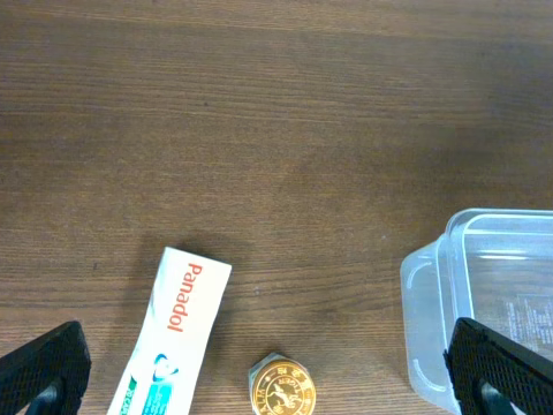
Q: Depth of the surface at column 548, row 22 from the viewer?
A) 83.8 centimetres
B) 324.6 centimetres
C) 42.6 centimetres
D) 165.0 centimetres
A: C
Q: Tell me: the surface at column 438, row 331 or the surface at column 350, row 70, which is nearer the camera?
A) the surface at column 350, row 70
B) the surface at column 438, row 331
A: B
Q: What's the camera's distance to the surface at column 270, row 48?
A) 37.0 centimetres
B) 23.4 centimetres
C) 92.4 centimetres
D) 58.5 centimetres
A: A
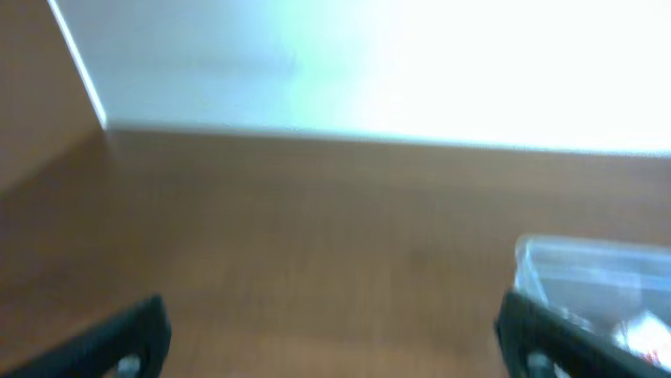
Q: Depth of the surface at column 648, row 107 from the viewer?
A) 102.1 centimetres
B) 32.5 centimetres
C) 57.6 centimetres
A: C
Q: Tell me: the surface at column 328, row 140 or the surface at column 114, row 182, which is nearer the camera?
A) the surface at column 114, row 182
B) the surface at column 328, row 140
A: A
Q: What's the camera's distance to the surface at column 531, row 272?
A) 16.6 centimetres
B) 27.1 centimetres
A: B
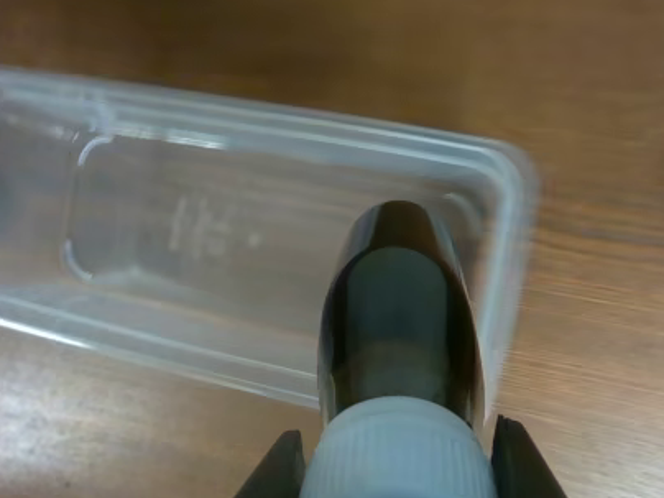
Q: Depth of the surface at column 239, row 485 from the viewer?
A) 36.4 centimetres
B) 14.3 centimetres
C) 22.8 centimetres
A: A
Q: What's the camera's distance to the surface at column 55, row 194?
A) 40.0 centimetres
B) 74.1 centimetres
A: A
